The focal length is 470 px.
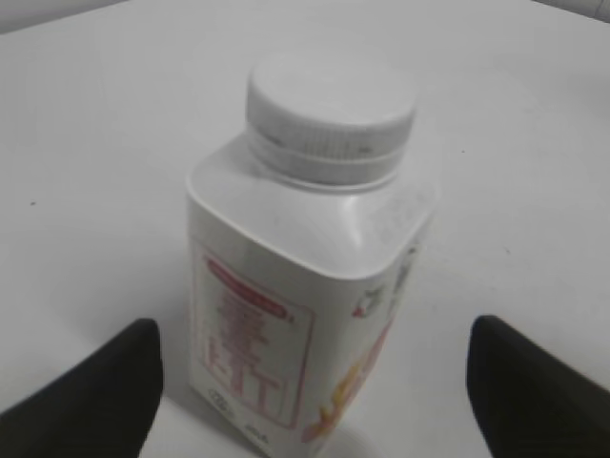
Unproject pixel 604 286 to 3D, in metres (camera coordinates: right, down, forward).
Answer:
(0.122, 0.030, 0.193)

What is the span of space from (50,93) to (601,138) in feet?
1.020

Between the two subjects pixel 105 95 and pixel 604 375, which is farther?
pixel 105 95

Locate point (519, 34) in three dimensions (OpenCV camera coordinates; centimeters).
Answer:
(17.9, -14.8, 39.4)

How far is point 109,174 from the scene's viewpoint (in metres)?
0.202

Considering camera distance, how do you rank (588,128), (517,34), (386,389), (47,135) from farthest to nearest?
(517,34) → (588,128) → (47,135) → (386,389)

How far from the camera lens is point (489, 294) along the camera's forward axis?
7.19 inches

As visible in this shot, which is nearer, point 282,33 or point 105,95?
point 105,95

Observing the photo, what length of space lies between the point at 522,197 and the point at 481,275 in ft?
0.205

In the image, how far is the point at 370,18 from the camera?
0.373 metres

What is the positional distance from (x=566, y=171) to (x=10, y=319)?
0.858ft

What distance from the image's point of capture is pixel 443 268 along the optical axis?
0.619ft

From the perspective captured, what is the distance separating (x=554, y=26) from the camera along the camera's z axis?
0.420 m

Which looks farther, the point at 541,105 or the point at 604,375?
the point at 541,105

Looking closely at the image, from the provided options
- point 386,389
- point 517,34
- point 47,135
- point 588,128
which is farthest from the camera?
point 517,34

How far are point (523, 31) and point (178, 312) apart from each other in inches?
15.00

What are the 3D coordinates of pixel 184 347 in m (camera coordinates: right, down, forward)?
(-0.039, 0.043, 0.152)

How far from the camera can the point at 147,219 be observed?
18.6 centimetres

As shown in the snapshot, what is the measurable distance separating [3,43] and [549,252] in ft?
1.002

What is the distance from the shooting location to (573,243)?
0.210 meters

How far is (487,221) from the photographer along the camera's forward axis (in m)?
0.213

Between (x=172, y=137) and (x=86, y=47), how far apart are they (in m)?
0.102

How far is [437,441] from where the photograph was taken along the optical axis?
13.9cm
